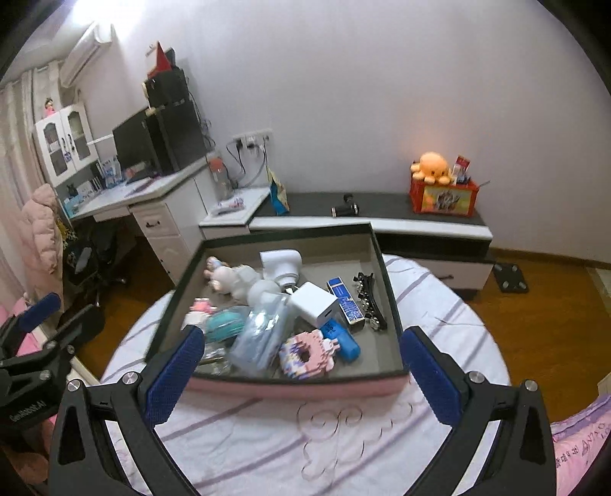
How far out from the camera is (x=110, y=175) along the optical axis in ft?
4.936

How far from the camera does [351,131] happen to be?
1040 millimetres

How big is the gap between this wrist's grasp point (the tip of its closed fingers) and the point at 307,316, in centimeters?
13.1

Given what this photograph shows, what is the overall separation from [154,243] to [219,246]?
1.025m

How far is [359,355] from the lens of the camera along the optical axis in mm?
242

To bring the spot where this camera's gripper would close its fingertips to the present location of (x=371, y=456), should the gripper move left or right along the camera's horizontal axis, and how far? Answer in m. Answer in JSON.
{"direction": "right", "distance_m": 0.064}

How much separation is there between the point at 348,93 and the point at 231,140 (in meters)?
0.714

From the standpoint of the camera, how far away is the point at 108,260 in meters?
1.366

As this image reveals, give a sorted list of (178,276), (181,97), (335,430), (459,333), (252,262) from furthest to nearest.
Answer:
1. (178,276)
2. (181,97)
3. (252,262)
4. (459,333)
5. (335,430)

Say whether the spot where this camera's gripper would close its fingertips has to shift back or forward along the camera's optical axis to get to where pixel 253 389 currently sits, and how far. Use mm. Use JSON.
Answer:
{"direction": "forward", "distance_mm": 70}

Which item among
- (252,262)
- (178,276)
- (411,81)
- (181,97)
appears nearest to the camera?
(252,262)

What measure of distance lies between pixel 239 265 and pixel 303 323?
17.8cm

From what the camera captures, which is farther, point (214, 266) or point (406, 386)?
point (214, 266)

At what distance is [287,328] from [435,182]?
0.990 metres

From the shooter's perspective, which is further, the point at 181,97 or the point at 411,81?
the point at 181,97

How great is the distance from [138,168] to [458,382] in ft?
6.651

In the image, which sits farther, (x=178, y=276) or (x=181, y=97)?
(x=178, y=276)

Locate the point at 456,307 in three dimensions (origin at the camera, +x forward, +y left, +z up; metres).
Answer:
(0.261, -0.207, -0.061)

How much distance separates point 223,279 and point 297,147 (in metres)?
1.064

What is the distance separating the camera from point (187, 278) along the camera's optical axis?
0.324m

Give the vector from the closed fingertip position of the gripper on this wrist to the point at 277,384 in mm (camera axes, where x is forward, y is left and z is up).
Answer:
(57, 22, -72)

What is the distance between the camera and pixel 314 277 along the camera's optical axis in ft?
1.145

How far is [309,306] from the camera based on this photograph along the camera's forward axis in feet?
0.855

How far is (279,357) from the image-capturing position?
23.6cm

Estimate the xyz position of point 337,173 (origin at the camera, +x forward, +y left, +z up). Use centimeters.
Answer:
(121.5, -19.6, 48.0)

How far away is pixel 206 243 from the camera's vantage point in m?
0.377

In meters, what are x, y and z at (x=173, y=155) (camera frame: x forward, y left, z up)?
(0.989, 0.654, 0.544)
